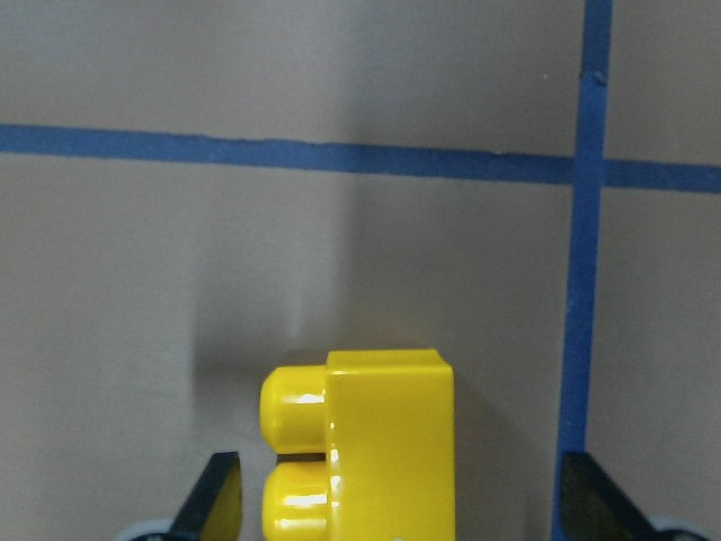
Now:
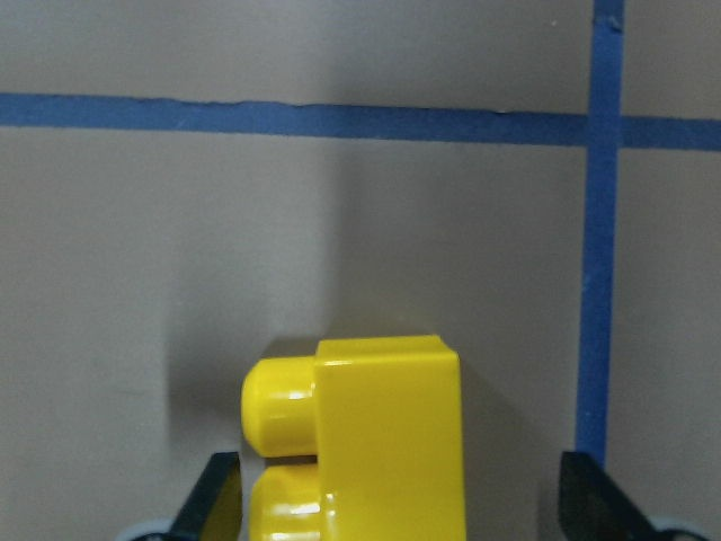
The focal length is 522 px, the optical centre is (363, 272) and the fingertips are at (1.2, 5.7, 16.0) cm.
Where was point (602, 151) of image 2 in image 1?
[586, 189]
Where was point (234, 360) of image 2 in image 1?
[254, 365]
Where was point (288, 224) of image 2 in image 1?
[305, 248]
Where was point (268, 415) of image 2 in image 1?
[283, 416]
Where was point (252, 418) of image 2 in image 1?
[269, 419]
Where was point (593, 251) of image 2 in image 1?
[576, 278]
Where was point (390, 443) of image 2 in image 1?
[389, 444]
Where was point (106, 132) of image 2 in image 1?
[144, 163]
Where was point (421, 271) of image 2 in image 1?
[422, 291]
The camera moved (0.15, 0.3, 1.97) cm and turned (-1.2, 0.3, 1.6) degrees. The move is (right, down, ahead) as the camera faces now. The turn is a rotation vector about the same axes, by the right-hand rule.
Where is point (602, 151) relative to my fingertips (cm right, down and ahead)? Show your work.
Same point in image 1: (586, 189)
Lens distortion: small
With the camera's turn undone = (586, 189) rotated by (1.2, -0.3, -1.6) degrees = (581, 172)
Disparity in x = 581 − 602 = -21 px
Pixels from centre = 581 − 363 = 218 px
Depth = (focal length × move right − pixels from centre × move ahead) ÷ disparity = (522 × 0.15 − 218 × 1.97) ÷ (-21) = (78.3 − 429.46) ÷ (-21) = -351.16 ÷ (-21) = 16.7 cm
Right of the camera = (x − centre x) × depth ÷ focal length = (602 − 363) × 16.7 ÷ 522 = 7.6 cm
Down from the camera = (y − centre y) × depth ÷ focal length = (151 − 272) × 16.7 ÷ 522 = -3.9 cm
Offset = (right, down, depth) − fingertips = (7.6, -3.9, 16.7) − (1.2, 5.7, 16.0) = (6.4, -9.6, 0.7) cm
Between the fingers? no
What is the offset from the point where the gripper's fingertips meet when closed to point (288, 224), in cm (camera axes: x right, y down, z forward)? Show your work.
Same point in image 1: (305, 248)
Lens distortion: small, but the parallax is too slight for a reliable depth
Depth by eye ≈ 16.1 cm
Right of the camera = (x − centre x) × depth ÷ focal length = (288 − 363) × 16.1 ÷ 522 = -2.3 cm
Down from the camera = (y − centre y) × depth ÷ focal length = (224 − 272) × 16.1 ÷ 522 = -1.5 cm
Offset = (right, down, depth) − fingertips = (-2.3, -1.5, 16.1) − (1.2, 5.7, 16.0) = (-3.5, -7.2, 0.1) cm
Between the fingers? no
